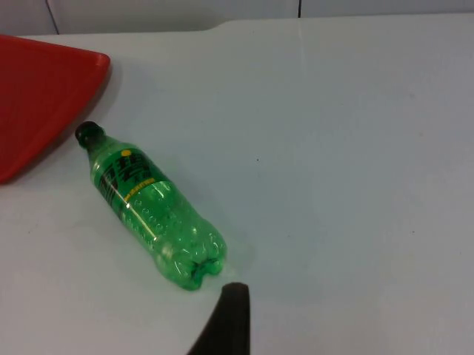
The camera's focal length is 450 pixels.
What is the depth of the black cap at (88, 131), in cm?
52.2
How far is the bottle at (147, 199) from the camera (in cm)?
43.6
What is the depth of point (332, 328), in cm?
39.8
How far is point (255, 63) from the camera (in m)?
0.652
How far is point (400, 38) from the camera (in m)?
0.674
